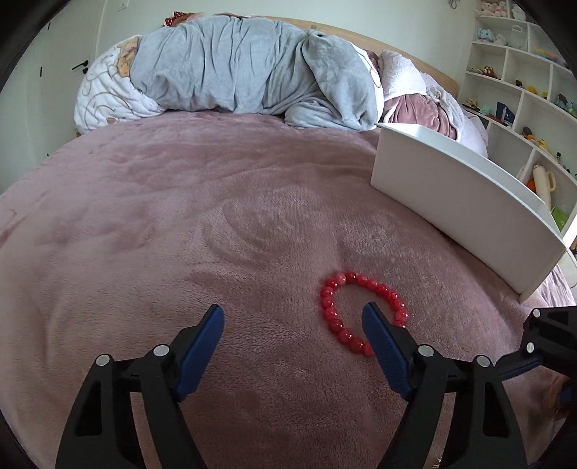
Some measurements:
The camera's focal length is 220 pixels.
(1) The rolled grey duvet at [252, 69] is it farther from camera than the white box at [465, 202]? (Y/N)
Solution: Y
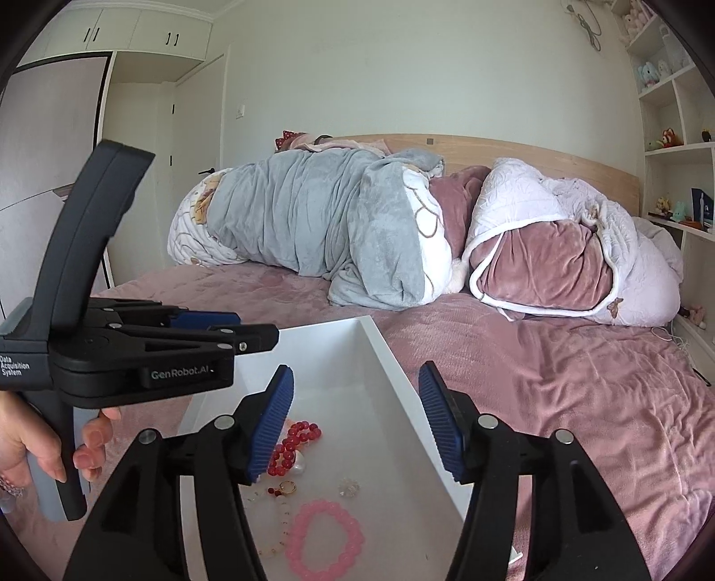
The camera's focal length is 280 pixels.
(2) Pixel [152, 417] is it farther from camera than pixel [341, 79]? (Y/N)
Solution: N
